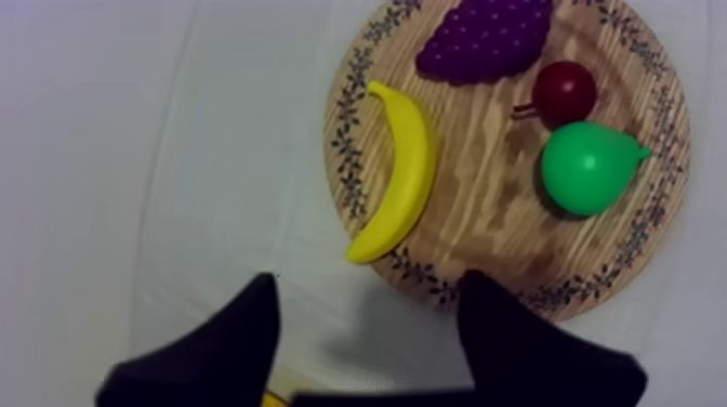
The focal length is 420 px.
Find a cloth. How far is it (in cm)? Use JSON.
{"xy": [240, 220], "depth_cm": 42.9}
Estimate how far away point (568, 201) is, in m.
0.279
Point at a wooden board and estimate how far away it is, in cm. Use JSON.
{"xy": [564, 260], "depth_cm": 31.9}
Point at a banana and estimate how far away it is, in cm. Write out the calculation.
Position in the image: (387, 230)
Edges: (385, 253), (405, 95)
Size in the image = √((405 − 385)² + (253 − 95)²) = 159 px
True size ≈ 13.2 cm
Depth = focal length × true size ÷ size in the image = 420 × 13.2 ÷ 159 = 34.9 cm
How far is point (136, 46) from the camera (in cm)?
41.2
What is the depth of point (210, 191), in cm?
44.3
